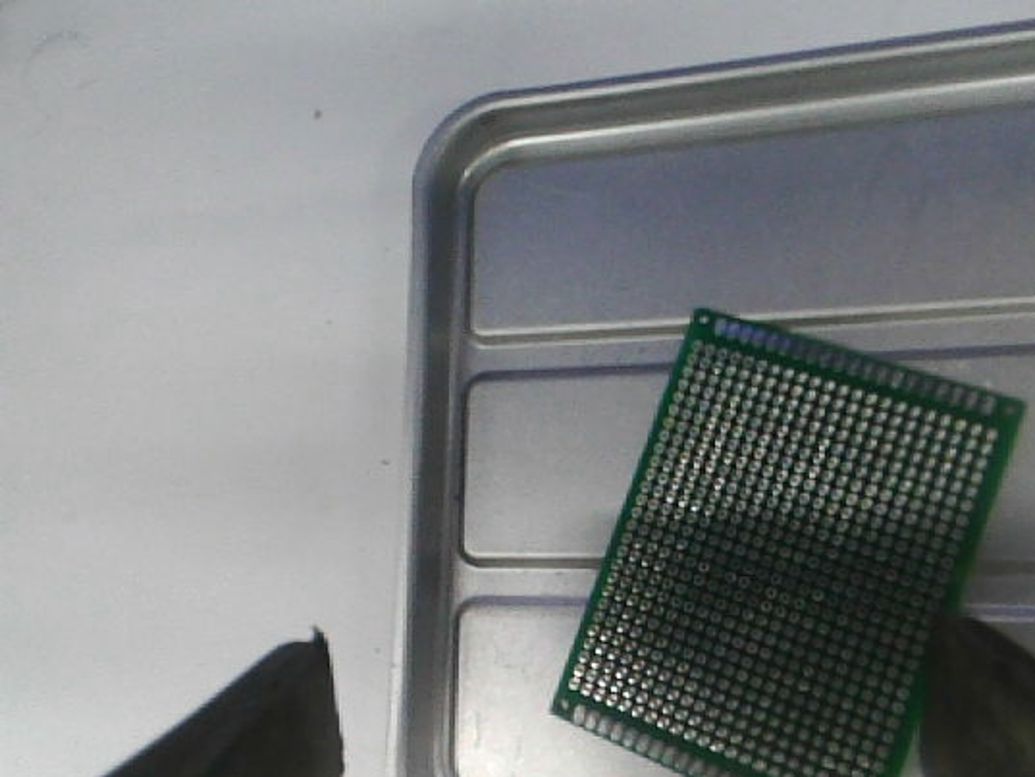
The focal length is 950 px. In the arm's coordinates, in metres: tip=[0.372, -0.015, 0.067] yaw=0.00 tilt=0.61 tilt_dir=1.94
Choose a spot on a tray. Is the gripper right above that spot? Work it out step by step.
Tray: pixel (995, 211)
Where the gripper would land: (709, 680)
Error right in the image ≈ 0.055 m
Error up in the image ≈ 0.081 m
Image right, in the arm's axes = (cos(yaw), sin(yaw)) = (cos(0.00), sin(0.00)) = (1.000, 0.000)
Image up, in the arm's axes = (-sin(yaw), cos(yaw)) = (0.000, 1.000)
Move = error right × image right + error up × image up = 0.055 × (1.000, 0.000) + 0.081 × (0.000, 1.000) = (0.055, 0.081) m
Target = tip + move = (0.372, -0.015) + (0.055, 0.081) = (0.427, 0.066) m
Length of the move = √(0.055² + 0.081²) = 0.098 m
Lined up (within 0.02 m)? 0.098 ≥ 0.02, so no
